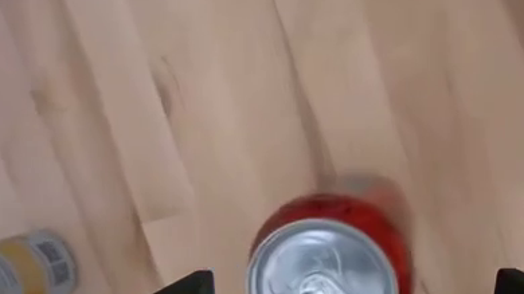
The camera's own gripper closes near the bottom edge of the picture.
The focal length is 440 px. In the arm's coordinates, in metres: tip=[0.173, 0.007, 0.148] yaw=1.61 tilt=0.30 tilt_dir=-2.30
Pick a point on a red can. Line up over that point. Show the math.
Red can: at (325, 289)
Spot straight below the gripper: (375, 247)
Gap right in the image ≈ -0.018 m
Gap up in the image ≈ -0.016 m
Image right, in the arm's axes = (cos(yaw), sin(yaw)) = (cos(1.61), sin(1.61)) = (-0.039, 0.999)
Image up, in the arm's axes = (-sin(yaw), cos(yaw)) = (-0.999, -0.039)
Move = gap right × image right + gap up × image up = -0.018 × (-0.039, 0.999) + (-0.016) × (-0.999, -0.039) = (0.017, -0.017) m
New position = tip + move = (0.173, 0.007) + (0.017, -0.017) = (0.190, -0.010) m
Distance to move = √(0.017² + (-0.017)²) = 0.024 m
Already lined up (within 0.02 m)? 0.024 ≥ 0.02, so no
